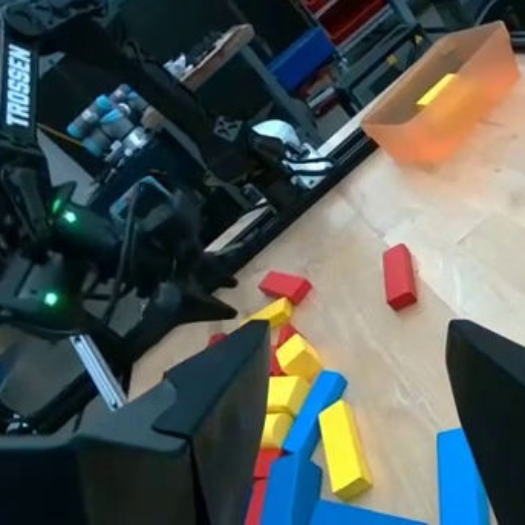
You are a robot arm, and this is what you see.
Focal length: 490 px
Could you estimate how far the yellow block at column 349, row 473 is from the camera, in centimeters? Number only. 34.9
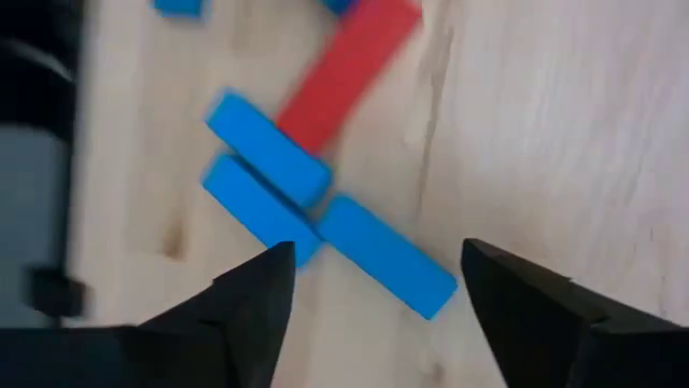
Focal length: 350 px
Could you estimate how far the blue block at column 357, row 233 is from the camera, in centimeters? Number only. 17.2
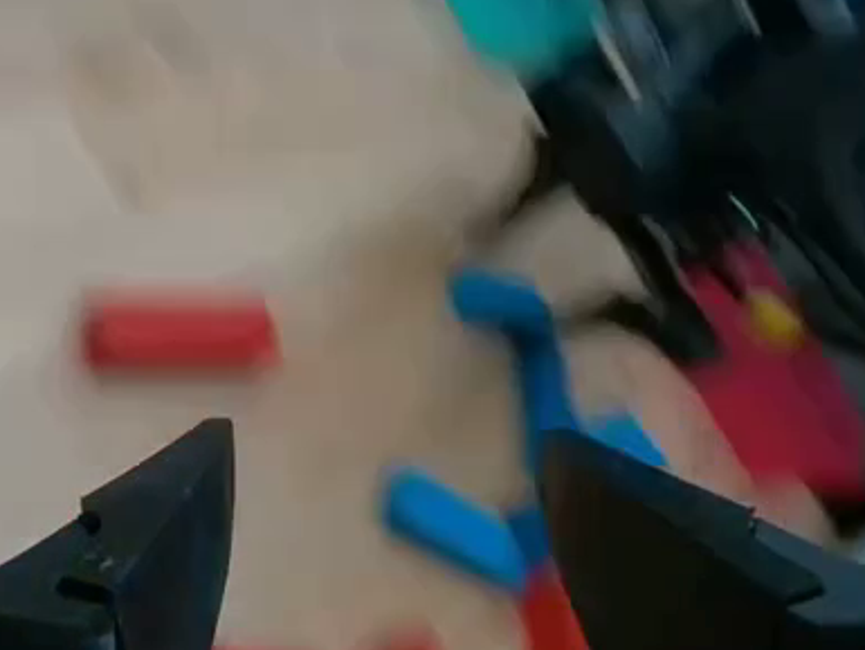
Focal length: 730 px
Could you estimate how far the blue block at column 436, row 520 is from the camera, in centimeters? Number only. 32.5
